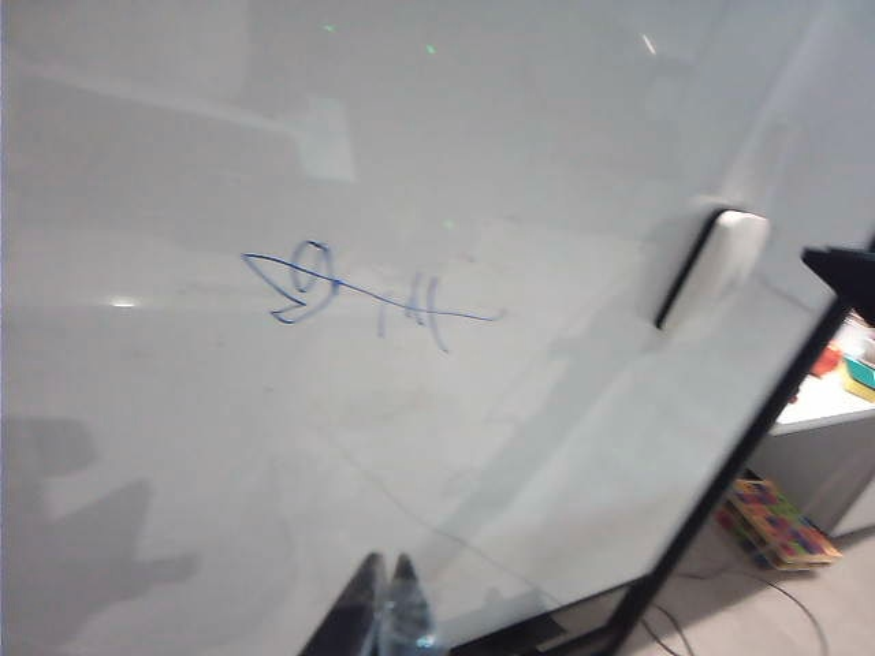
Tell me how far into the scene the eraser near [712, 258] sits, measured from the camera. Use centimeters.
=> 54.2 centimeters
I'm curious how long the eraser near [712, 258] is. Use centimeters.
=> 11.5 centimeters
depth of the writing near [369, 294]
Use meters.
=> 0.393 meters
